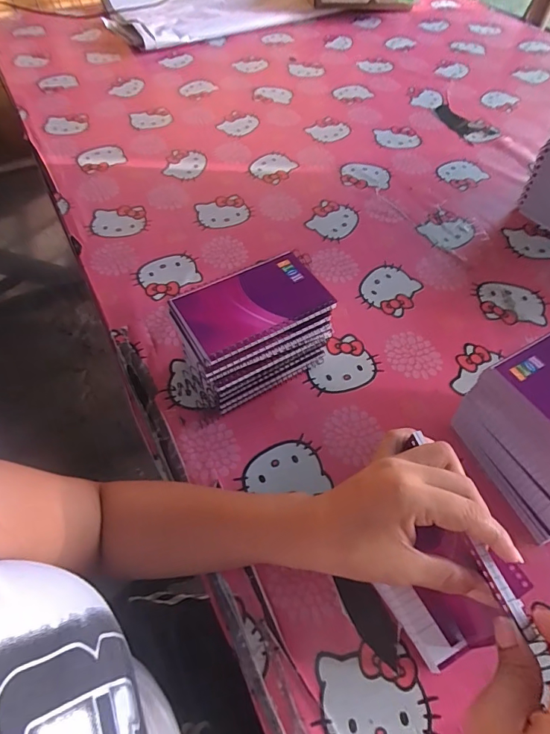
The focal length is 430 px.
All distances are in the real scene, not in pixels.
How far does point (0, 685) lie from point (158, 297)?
43.8 cm

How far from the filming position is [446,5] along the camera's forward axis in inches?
44.98

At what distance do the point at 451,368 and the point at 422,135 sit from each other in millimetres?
513

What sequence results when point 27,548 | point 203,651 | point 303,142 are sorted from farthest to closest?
point 303,142 → point 203,651 → point 27,548

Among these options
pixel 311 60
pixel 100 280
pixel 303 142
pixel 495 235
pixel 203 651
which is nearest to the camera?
pixel 203 651

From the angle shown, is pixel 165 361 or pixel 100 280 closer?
pixel 165 361

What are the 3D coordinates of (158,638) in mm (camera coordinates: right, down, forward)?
(-121, 282, 448)

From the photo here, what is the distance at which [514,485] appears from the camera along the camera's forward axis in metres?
0.40

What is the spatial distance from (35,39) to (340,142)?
2.912 feet

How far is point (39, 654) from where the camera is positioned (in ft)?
0.64

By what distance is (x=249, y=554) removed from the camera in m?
0.29

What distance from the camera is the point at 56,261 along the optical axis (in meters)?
1.66

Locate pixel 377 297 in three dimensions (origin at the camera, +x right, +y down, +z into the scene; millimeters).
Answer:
(132, -90, 555)

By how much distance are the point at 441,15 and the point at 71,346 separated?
1.54 m

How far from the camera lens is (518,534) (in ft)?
1.31

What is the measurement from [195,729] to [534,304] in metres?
0.60

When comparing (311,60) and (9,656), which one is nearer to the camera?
(9,656)

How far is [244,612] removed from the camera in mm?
352

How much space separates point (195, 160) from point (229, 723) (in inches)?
30.36

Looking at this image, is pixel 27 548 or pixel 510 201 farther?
pixel 510 201

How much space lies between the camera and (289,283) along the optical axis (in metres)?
0.41

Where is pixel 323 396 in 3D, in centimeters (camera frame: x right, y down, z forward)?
(5.4, 3.2, 47.4)

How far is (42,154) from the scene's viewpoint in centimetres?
72.7
